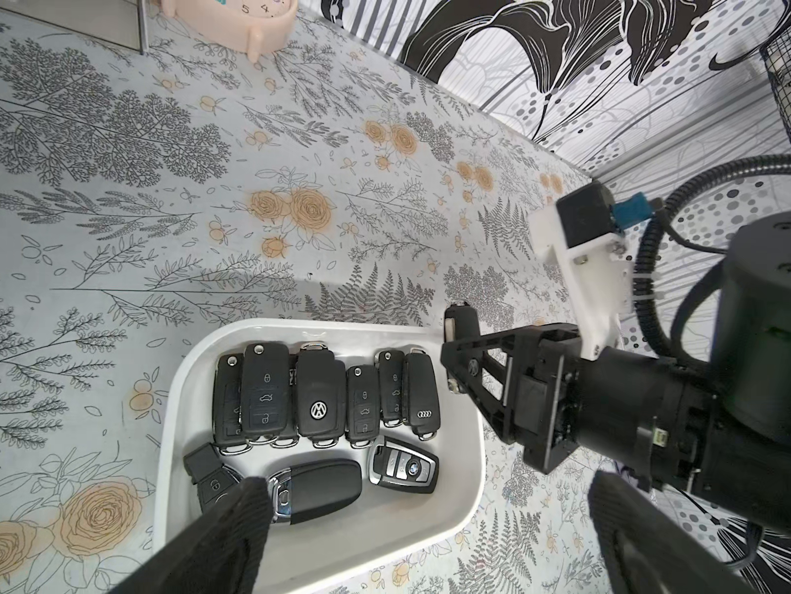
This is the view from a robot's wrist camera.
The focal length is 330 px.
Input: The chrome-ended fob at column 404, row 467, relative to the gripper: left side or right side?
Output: Left
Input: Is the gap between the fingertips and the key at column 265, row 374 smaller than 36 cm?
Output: Yes
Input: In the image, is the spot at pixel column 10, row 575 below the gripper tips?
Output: Yes
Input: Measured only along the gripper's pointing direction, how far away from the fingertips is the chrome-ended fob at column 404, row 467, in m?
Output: Approximately 0.156 m
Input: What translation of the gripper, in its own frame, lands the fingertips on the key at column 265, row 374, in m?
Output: 0.121 m left, 0.075 m down, 0.141 m forward
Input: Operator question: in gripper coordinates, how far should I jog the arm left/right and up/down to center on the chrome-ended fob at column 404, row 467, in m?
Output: 0.019 m left, 0.192 m down
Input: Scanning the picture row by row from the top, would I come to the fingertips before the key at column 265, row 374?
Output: No
